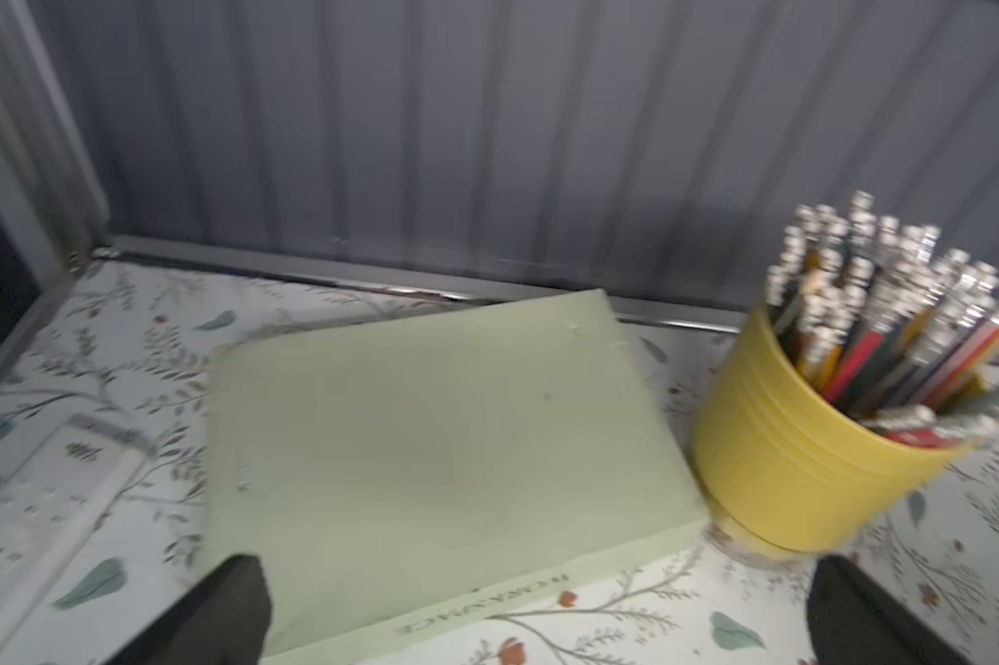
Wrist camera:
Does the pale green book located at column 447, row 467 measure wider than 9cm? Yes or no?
Yes
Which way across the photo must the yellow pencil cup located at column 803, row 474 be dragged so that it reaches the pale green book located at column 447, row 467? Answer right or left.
Left
